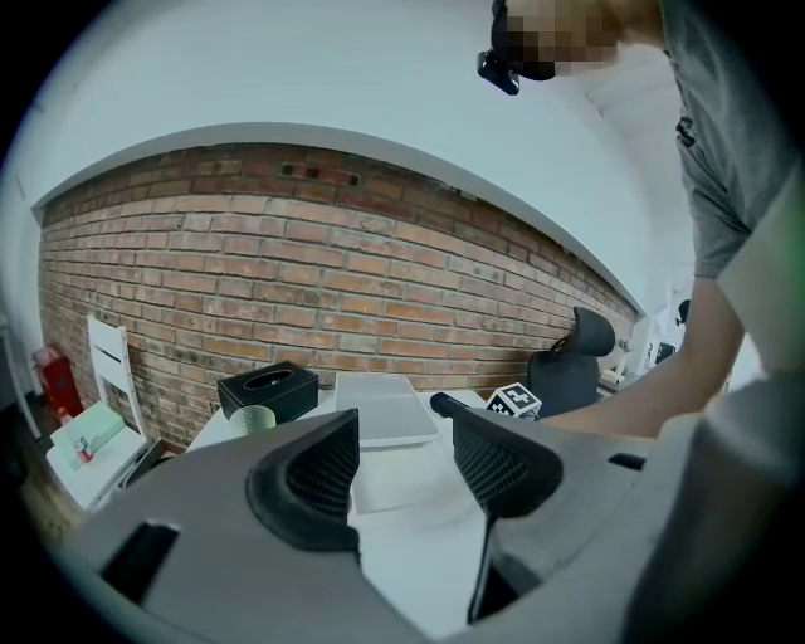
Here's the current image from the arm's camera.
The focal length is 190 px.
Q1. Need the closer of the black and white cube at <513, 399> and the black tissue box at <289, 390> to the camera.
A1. the black and white cube

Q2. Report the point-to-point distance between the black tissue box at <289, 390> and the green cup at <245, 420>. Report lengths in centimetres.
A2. about 11.6 cm

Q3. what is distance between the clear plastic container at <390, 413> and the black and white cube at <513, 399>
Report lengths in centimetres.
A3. about 24.1 cm

